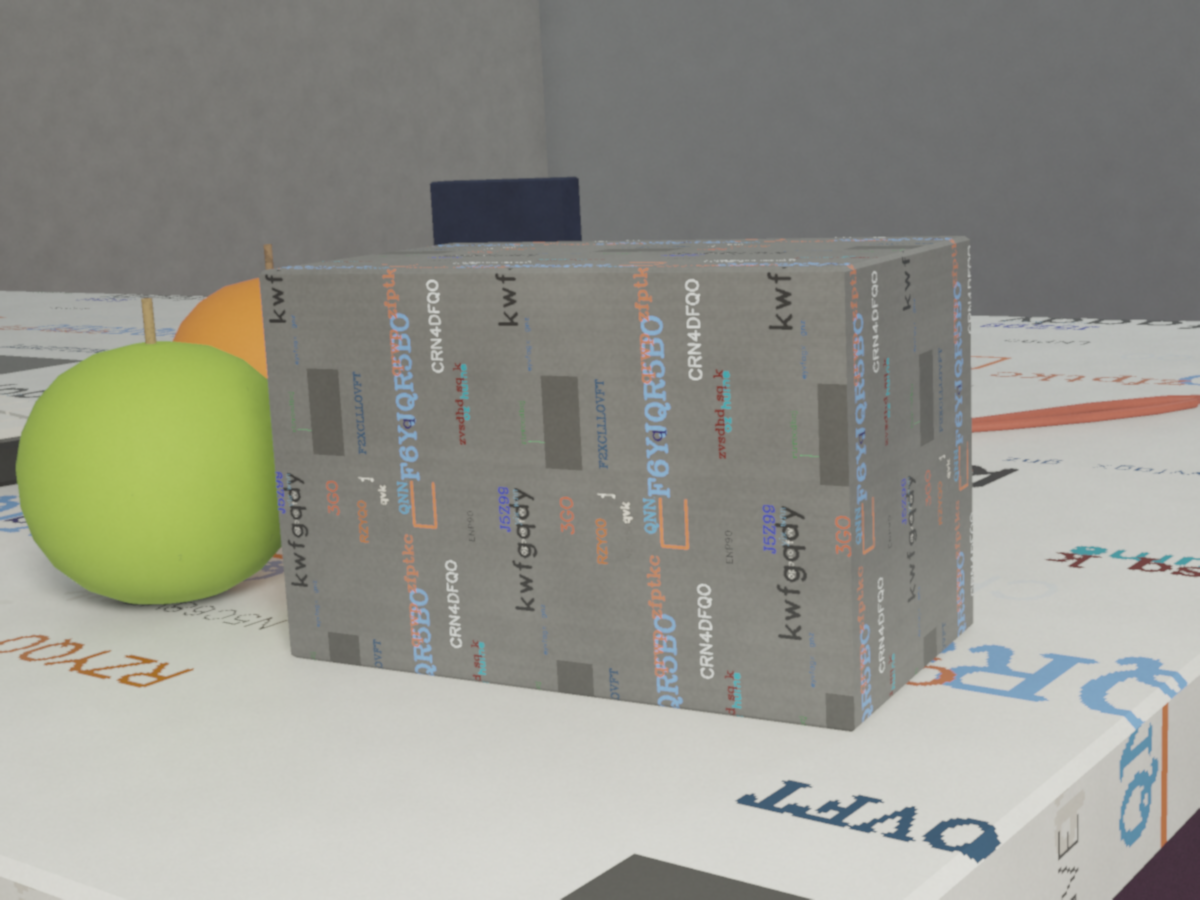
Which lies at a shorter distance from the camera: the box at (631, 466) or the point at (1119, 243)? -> The box at (631, 466).
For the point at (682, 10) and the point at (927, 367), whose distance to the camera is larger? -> The point at (682, 10).
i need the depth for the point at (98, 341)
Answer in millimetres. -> Around 953 millimetres.
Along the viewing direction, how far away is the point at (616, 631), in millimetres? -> Around 305 millimetres.
